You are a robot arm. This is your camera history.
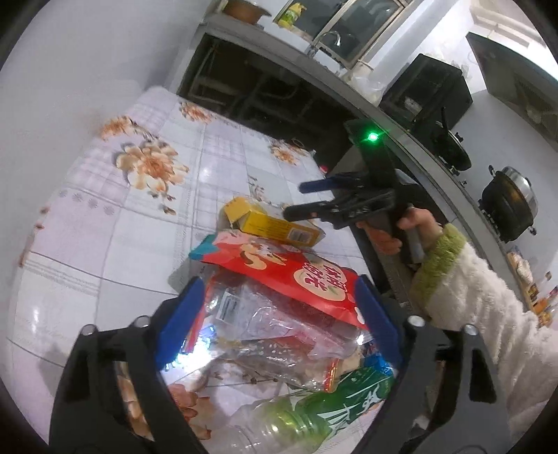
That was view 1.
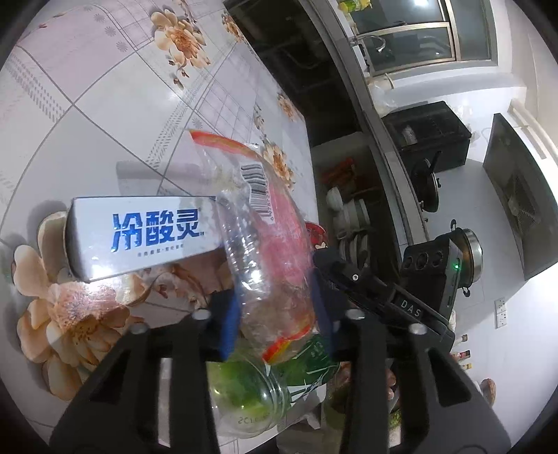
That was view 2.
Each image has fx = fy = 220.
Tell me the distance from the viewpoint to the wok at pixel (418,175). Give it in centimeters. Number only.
93.6
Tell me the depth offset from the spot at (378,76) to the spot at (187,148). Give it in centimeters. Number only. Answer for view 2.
-107.7
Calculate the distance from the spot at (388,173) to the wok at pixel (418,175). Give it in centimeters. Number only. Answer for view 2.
27.3
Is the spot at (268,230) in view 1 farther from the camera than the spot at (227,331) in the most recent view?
Yes.
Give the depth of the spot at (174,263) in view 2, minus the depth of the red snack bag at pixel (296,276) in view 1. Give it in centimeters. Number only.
-4.5
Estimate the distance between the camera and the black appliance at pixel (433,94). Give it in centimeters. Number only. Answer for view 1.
86.8
